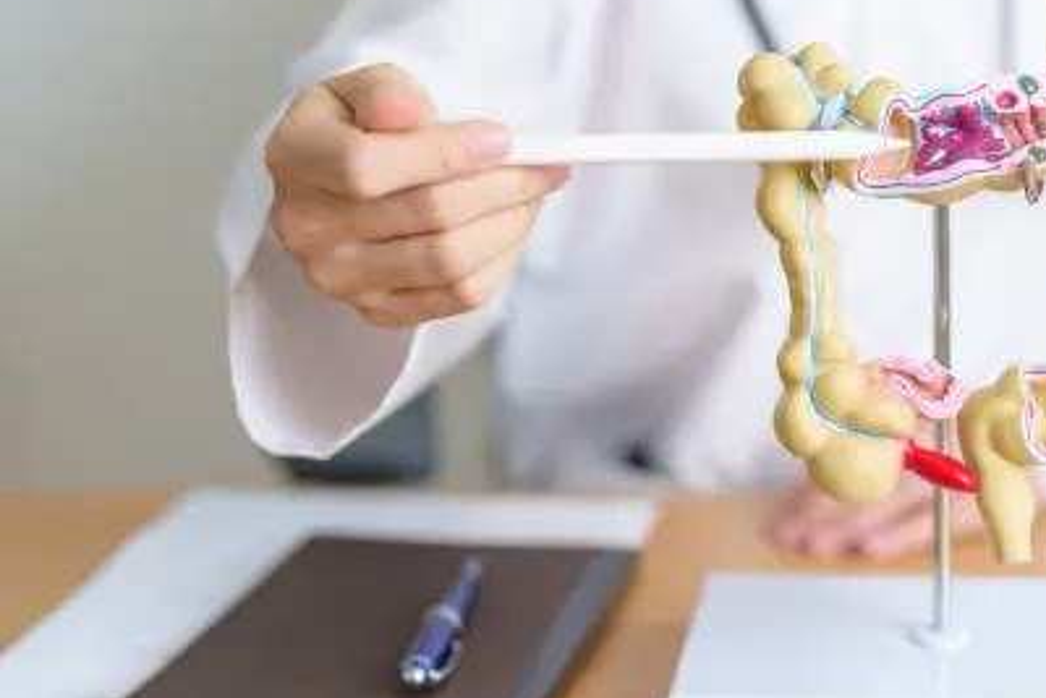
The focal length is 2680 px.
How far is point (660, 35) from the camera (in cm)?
128.9
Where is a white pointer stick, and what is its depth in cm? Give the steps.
Position in the image: (696, 147)
Edge pixels: (513, 152), (906, 142)
Size in the image = √((906 - 513)² + (152 - 142)²) = 393 px
Actual size ≈ 13.3 cm
Depth = focal length × actual size / size in the image = 2680 × 13.3 / 393 = 90.7 cm
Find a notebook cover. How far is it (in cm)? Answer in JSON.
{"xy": [372, 626], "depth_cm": 104.5}
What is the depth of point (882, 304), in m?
1.302
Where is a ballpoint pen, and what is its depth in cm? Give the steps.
Position in the image: (443, 633)
Edge pixels: (414, 691), (477, 560)
Size in the image = √((477 - 414)² + (691 - 560)²) = 145 px
Actual size ≈ 5.4 cm
Depth = focal length × actual size / size in the image = 2680 × 5.4 / 145 = 99.8 cm
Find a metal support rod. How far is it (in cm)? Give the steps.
Position in the image: (940, 424)
Edge pixels: (940, 205), (940, 633)
Size in the image = 633 - 205 = 428 px
Actual size ≈ 15.6 cm
Depth = focal length × actual size / size in the image = 2680 × 15.6 / 428 = 97.7 cm
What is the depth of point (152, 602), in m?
1.103
